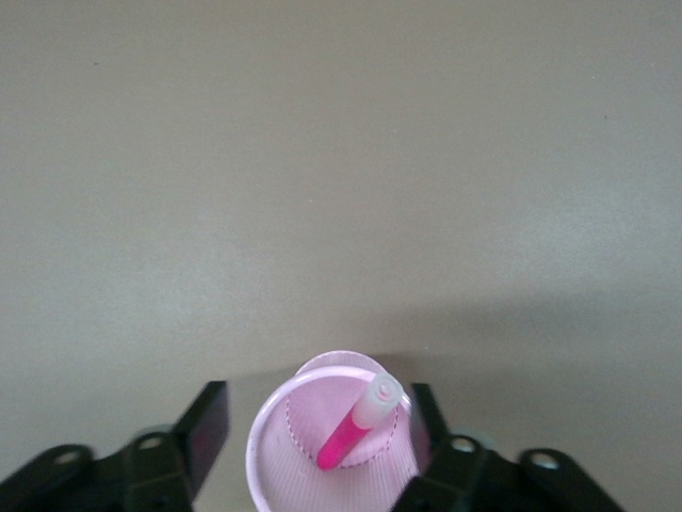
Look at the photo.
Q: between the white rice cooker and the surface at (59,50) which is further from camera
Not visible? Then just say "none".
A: none
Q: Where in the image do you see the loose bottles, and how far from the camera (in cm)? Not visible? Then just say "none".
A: none
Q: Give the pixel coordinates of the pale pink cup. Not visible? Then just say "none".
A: (273,485)
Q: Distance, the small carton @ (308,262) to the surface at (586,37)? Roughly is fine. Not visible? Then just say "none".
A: none
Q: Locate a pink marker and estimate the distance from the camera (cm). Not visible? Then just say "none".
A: (360,426), 21cm
